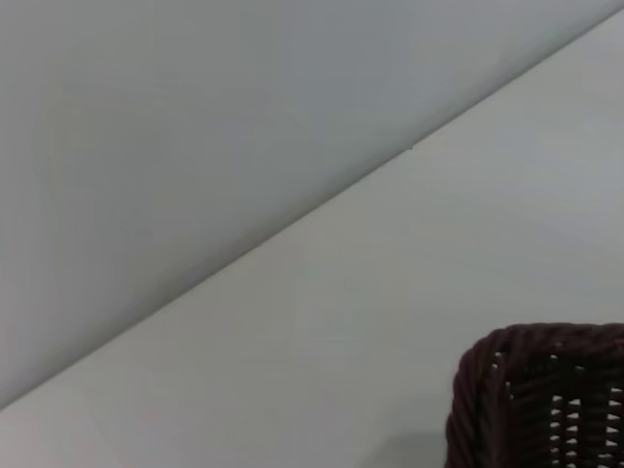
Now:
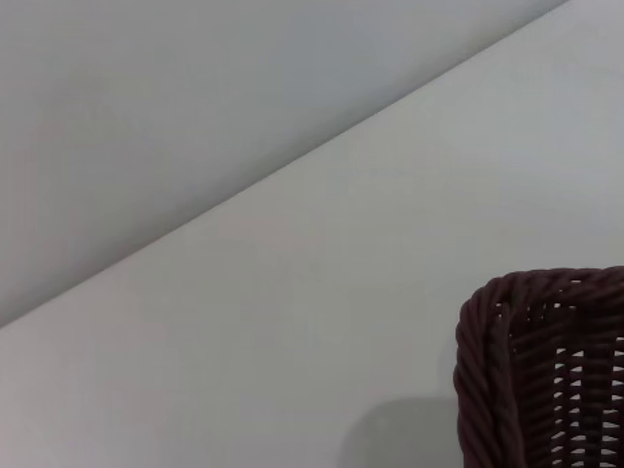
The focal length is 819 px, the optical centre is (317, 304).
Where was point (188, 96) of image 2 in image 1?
[208, 148]
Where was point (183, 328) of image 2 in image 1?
[207, 368]
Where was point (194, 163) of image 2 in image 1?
[214, 209]
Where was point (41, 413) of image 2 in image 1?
[75, 452]
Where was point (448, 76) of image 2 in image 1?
[455, 112]
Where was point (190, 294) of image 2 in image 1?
[212, 334]
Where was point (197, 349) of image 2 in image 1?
[220, 389]
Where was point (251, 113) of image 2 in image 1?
[267, 160]
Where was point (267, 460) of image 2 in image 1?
out of view
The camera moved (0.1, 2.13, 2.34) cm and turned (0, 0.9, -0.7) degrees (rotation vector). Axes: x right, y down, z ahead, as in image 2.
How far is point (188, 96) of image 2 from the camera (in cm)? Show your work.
In image 1: (208, 148)
Lens distortion: small
With the camera's turn undone = (208, 148) rotated by (0, -0.9, 0.7) degrees = (197, 146)
Shift in y = 146 - 96 = 50 px
Pixels from centre = 146 - 304 = -158 px
Depth = (focal length * move down - pixels from centre * move ahead) / shift = (819 * 2.13 - (-158) * 2.34) / 50 = (1744.47 - (-369.72)) / 50 = 2114.19 / 50 = 42.3 cm
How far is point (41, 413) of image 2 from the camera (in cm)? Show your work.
In image 1: (75, 452)
Lens distortion: small
With the camera's turn undone = (75, 452) rotated by (0, -0.9, 0.7) degrees = (59, 450)
Shift in y = 450 - 413 = 37 px
Pixels from centre = 450 - 304 = 146 px
Depth = (focal length * move down - pixels from centre * move ahead) / shift = (819 * 2.13 - 146 * 2.34) / 37 = (1744.47 - 341.64) / 37 = 1402.83 / 37 = 37.9 cm
